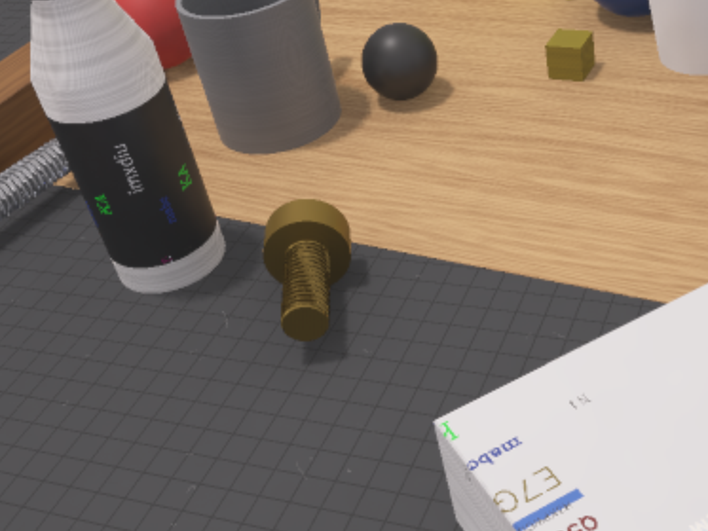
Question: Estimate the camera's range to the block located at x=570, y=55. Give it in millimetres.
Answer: 561 mm

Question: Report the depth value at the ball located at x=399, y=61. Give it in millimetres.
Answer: 561 mm

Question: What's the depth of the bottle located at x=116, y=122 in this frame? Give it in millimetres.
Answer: 439 mm

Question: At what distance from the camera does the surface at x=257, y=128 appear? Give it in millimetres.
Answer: 563 mm

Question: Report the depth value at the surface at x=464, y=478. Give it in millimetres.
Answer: 315 mm

